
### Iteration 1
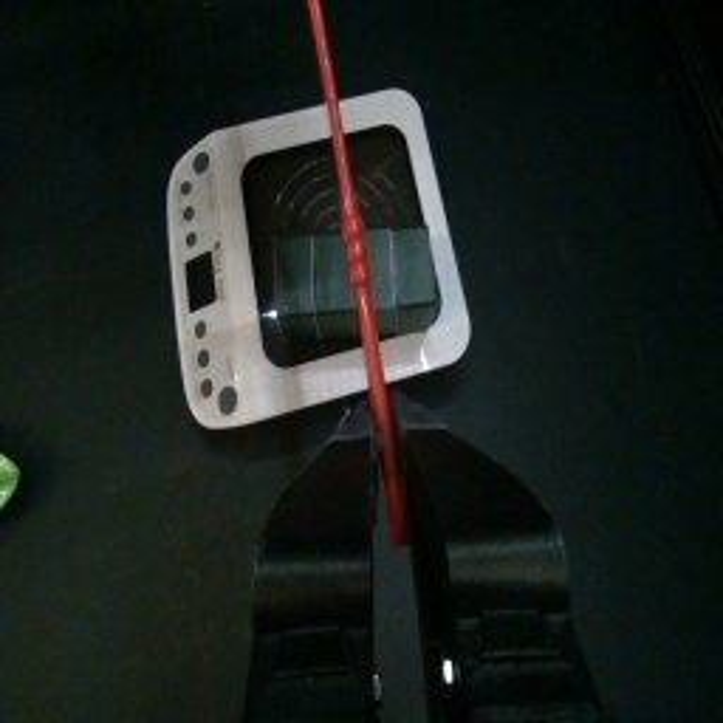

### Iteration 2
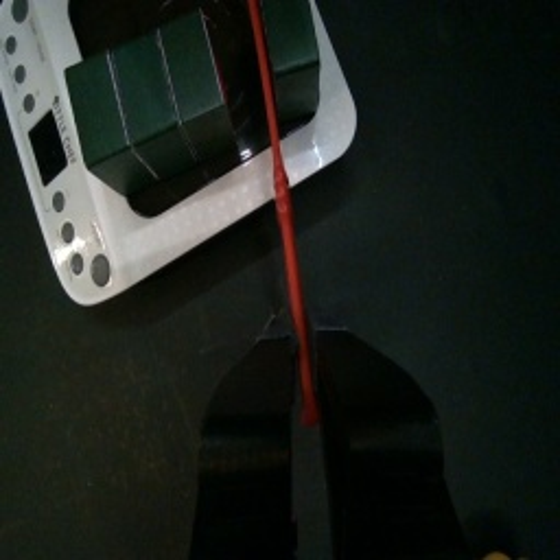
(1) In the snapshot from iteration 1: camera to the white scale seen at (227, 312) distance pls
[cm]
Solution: 29.0 cm
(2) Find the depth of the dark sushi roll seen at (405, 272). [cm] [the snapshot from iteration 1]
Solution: 25.9 cm
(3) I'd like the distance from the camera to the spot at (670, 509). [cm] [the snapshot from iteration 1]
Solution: 28.4 cm
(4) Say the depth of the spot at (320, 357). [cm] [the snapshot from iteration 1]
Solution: 28.8 cm
